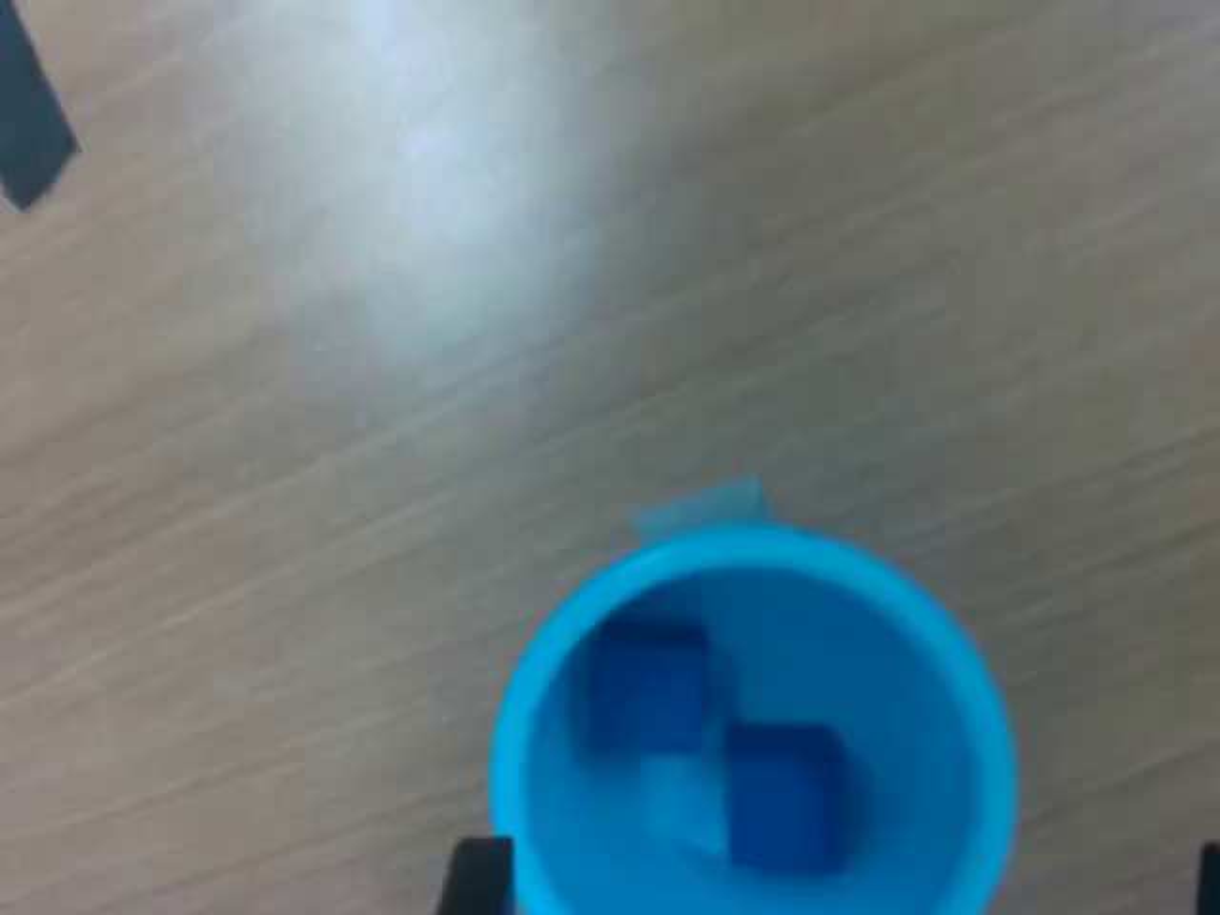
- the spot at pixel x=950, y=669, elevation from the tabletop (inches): 3
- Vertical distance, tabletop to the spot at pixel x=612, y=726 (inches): 1
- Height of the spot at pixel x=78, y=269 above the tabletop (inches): 0
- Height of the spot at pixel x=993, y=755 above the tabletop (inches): 3
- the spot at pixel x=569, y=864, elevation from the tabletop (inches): 2
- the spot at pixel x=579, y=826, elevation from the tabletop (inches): 2
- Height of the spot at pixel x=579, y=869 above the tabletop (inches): 2
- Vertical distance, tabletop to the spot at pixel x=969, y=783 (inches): 3
